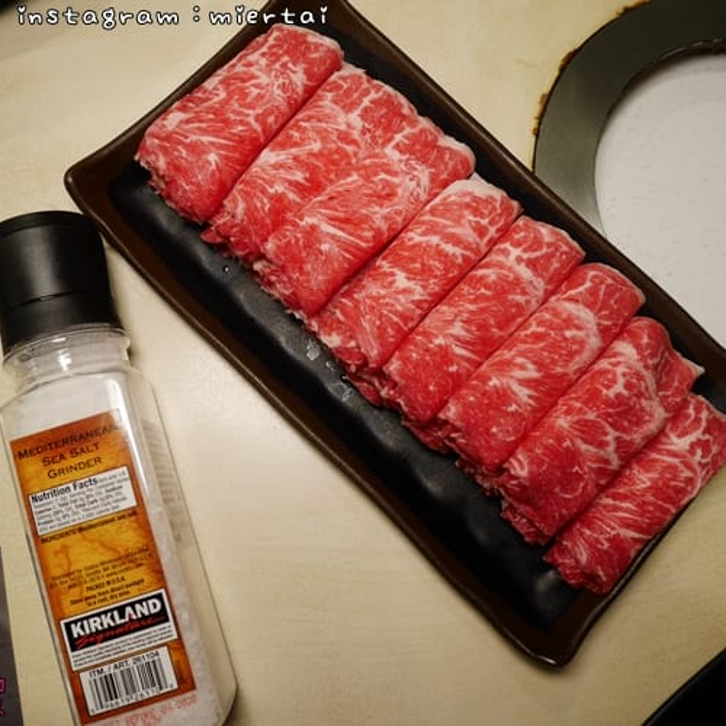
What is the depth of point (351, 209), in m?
0.302
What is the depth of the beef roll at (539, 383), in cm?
30.9
